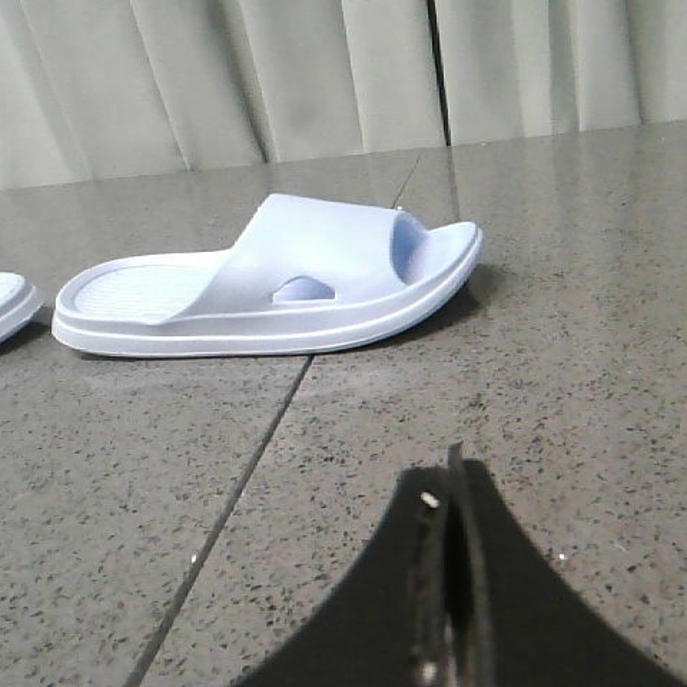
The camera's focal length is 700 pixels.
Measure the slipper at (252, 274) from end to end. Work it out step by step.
Real size: about 22.8 cm
Edges: (72, 279), (471, 269)
Size in pixels = sqrt((471 - 72)^2 + (279 - 269)^2) = 399 px
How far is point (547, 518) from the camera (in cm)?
22.9
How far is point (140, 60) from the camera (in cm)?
71.8
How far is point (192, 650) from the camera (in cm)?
20.2
